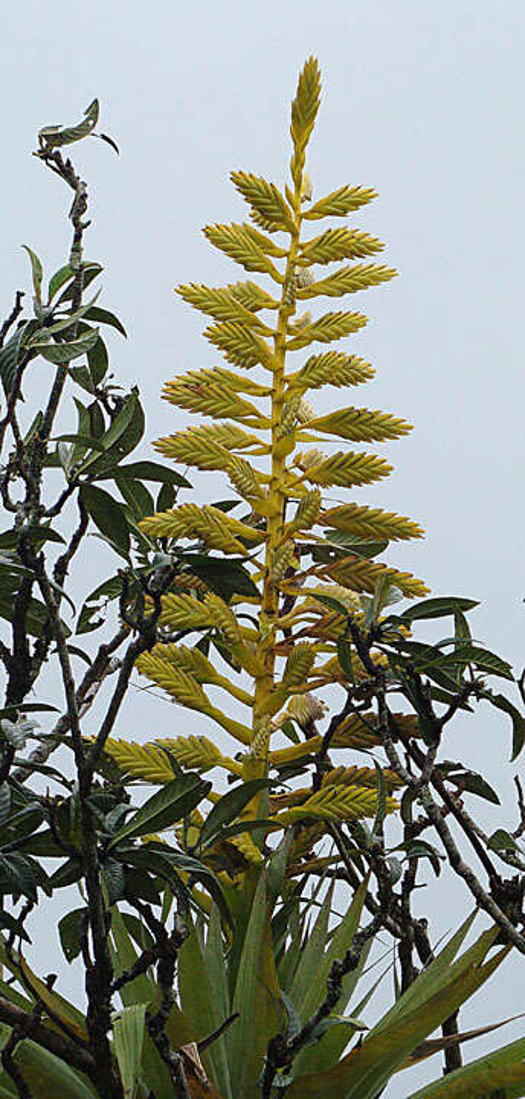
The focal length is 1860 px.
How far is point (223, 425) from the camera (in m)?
2.957
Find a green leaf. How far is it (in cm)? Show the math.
Location: (403, 1026)
Edges: (290, 1098), (495, 934)
Size in pixels = sqrt((495 - 290)^2 + (1098 - 934)^2) = 263 px
Physical size ≈ 35.0 cm
Distance from the camera = focal length * physical size / size in pixels = 1860 * 35.0 / 263 = 247.5 cm
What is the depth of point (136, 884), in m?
2.430
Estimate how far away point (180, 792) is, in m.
2.241
